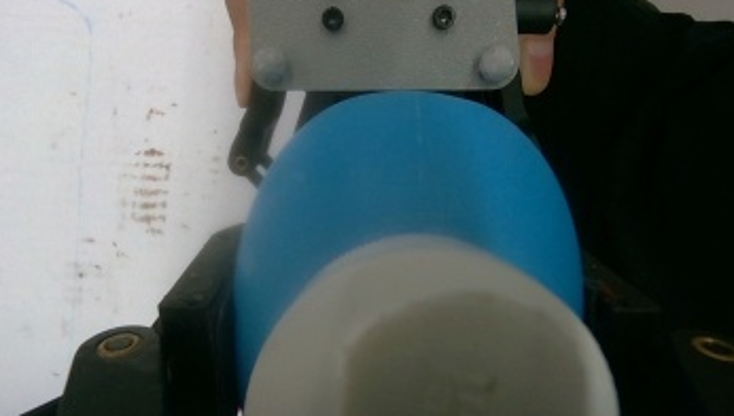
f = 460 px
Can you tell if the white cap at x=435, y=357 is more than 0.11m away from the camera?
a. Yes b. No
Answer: b
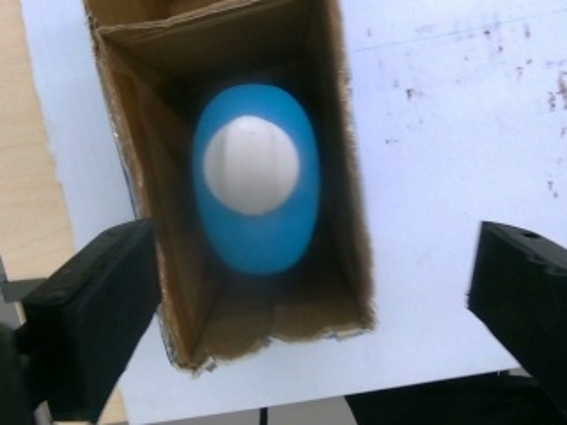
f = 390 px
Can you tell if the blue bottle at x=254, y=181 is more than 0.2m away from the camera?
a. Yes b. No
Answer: b
